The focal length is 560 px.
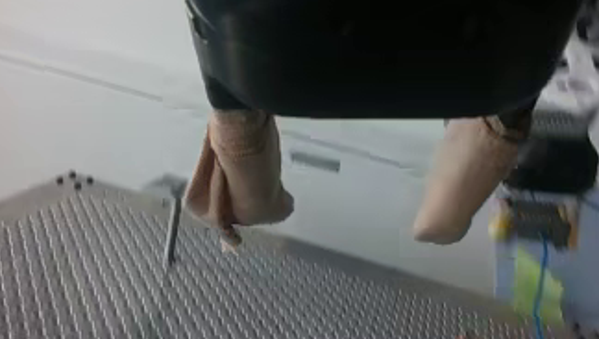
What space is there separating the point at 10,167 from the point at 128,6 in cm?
51.2

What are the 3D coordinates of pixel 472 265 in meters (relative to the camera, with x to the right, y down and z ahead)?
(0.365, 0.203, 1.172)

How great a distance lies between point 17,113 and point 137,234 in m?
0.840

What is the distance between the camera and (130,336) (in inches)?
22.08

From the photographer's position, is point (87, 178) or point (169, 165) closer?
point (87, 178)

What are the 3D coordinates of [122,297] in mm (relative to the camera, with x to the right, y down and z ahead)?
(-191, 138, 618)

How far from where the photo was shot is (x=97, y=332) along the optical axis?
1.824 ft

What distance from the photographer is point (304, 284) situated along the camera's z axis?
28.23 inches

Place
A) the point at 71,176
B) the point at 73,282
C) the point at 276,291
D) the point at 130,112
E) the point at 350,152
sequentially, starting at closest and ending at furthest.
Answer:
1. the point at 73,282
2. the point at 276,291
3. the point at 71,176
4. the point at 350,152
5. the point at 130,112

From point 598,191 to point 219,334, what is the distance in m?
0.917

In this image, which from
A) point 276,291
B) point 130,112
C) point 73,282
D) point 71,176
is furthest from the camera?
point 130,112

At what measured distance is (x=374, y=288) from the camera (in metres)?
0.744

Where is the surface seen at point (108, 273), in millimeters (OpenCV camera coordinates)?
(-219, 119, 657)

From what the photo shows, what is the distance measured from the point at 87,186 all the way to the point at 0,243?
0.201 m

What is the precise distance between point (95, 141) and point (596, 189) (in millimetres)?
1145

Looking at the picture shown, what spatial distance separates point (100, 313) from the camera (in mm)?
584

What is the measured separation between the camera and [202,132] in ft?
4.309

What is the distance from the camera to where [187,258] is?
72.0 cm

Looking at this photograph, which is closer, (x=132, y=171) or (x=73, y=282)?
(x=73, y=282)

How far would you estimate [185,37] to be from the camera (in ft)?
4.951

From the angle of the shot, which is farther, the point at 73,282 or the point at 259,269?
the point at 259,269

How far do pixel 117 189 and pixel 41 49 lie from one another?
78.8cm

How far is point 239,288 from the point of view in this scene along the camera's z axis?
678 mm
